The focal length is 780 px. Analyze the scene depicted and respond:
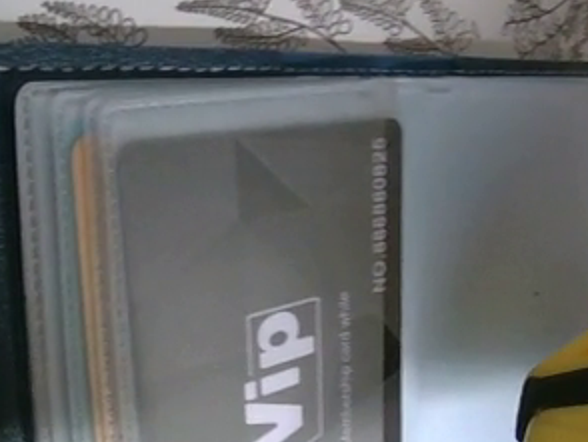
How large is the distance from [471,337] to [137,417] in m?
0.077

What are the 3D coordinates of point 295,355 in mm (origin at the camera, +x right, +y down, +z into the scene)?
(0, 22, 128)

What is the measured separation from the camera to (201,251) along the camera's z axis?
0.115 meters

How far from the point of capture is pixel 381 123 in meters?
0.137

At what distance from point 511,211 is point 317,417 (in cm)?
6.3

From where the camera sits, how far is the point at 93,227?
0.340ft

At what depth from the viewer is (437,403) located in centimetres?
15.6

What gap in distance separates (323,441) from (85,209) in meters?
0.062

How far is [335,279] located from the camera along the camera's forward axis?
132 mm

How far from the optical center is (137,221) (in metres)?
0.108

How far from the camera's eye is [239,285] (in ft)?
0.392

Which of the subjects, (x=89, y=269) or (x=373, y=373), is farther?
(x=373, y=373)

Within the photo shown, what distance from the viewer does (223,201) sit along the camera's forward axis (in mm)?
116

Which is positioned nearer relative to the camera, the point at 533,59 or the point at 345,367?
the point at 345,367

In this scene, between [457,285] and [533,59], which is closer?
[457,285]

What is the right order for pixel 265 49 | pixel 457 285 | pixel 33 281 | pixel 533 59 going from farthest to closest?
1. pixel 533 59
2. pixel 457 285
3. pixel 265 49
4. pixel 33 281

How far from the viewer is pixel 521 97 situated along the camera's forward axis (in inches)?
6.44

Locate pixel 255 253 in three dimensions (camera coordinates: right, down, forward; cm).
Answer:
(-0.6, 0.5, 12.1)

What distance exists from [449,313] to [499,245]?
2.0 centimetres

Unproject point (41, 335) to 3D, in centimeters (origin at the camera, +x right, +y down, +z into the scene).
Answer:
(-3.4, 1.5, 10.2)

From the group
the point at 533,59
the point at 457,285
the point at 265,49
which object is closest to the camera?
the point at 265,49

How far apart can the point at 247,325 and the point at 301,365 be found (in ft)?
0.046

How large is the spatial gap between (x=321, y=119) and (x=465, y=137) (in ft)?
0.125
